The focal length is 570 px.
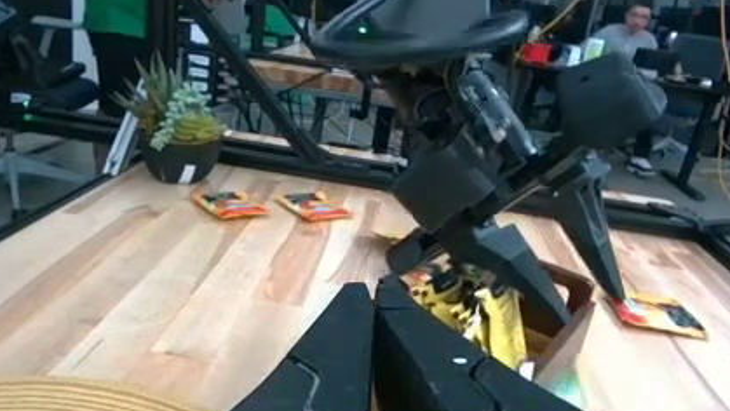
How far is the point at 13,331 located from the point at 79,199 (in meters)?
0.251

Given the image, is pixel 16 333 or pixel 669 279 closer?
pixel 16 333

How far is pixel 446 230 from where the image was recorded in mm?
346

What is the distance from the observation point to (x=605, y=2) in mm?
4285

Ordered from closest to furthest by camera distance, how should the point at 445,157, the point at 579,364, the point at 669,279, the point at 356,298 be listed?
the point at 356,298 < the point at 445,157 < the point at 579,364 < the point at 669,279

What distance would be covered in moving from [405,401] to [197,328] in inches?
13.83

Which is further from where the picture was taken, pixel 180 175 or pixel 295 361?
pixel 180 175

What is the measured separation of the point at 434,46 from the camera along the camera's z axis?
279 mm

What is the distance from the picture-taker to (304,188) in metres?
0.723

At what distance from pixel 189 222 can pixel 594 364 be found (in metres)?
0.395

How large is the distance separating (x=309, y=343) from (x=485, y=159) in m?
0.243

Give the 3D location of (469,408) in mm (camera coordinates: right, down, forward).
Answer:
(11, 22, 63)

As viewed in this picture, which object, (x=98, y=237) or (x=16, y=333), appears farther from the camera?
(x=98, y=237)

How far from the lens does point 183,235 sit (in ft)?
1.781

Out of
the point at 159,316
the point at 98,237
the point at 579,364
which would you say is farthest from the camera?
the point at 98,237

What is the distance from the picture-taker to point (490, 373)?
0.234 ft

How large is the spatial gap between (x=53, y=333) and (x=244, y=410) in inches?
14.64

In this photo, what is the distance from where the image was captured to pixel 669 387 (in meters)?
0.429

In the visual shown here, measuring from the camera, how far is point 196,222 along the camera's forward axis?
0.579 m

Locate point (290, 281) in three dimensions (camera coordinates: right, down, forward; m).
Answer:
(-0.066, 0.066, 0.493)

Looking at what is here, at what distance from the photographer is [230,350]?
385mm

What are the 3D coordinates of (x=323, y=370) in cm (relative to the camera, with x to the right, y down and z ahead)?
(-0.5, 2.1, 7.0)

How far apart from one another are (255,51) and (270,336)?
167.0 cm
